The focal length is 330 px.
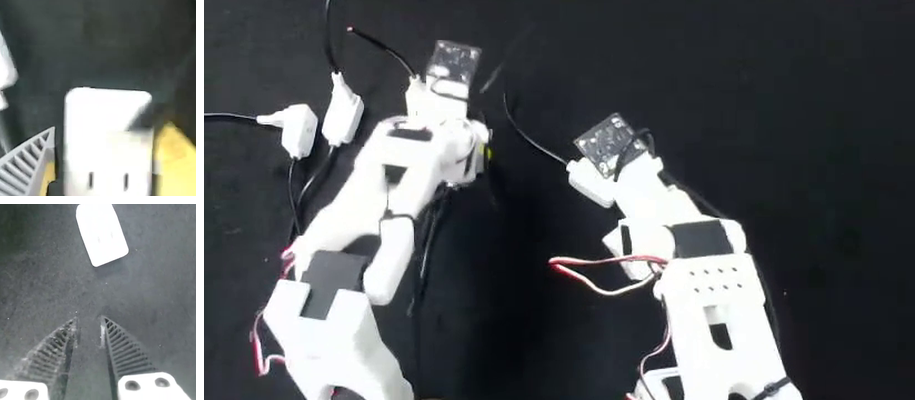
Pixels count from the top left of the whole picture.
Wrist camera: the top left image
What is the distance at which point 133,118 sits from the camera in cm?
10.8

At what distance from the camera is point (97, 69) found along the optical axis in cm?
13.0

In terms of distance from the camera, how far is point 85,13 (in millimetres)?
129

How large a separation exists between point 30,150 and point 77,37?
0.048 metres

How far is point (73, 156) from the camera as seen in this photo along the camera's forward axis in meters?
0.109

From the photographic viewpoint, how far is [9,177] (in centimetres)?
9.7

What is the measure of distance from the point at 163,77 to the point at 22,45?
58 mm

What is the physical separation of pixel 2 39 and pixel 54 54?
0.071 feet

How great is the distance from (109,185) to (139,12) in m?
0.067

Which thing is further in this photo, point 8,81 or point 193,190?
point 8,81

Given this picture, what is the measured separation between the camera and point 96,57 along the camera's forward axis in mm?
130

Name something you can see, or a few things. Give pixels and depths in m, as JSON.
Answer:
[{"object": "outlet socket", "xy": [108, 163], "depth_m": 0.110}]

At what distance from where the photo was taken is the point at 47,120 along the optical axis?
0.131 metres

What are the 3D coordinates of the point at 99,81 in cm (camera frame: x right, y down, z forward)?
(0.1, -0.7, 13.1)

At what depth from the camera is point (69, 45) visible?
5.11 inches

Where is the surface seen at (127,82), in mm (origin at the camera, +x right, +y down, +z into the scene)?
(12, -6, 131)
